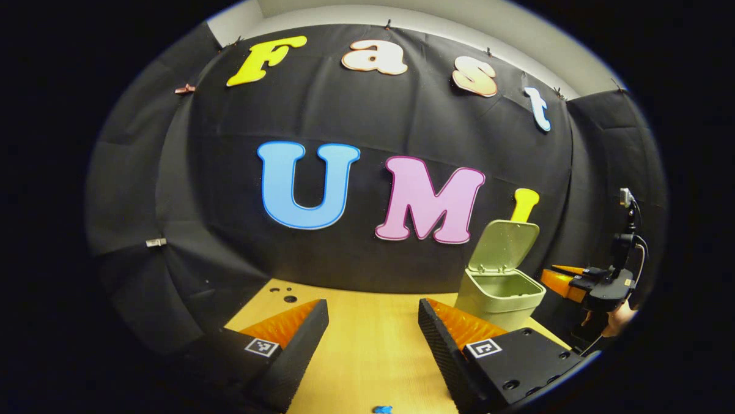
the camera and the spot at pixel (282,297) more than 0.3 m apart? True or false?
True
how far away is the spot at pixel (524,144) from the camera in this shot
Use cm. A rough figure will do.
59 cm
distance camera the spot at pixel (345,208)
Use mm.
619 mm
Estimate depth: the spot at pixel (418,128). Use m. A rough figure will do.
0.57 m
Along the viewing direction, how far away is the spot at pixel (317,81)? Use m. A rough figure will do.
0.51 m
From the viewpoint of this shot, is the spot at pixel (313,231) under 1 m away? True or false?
True
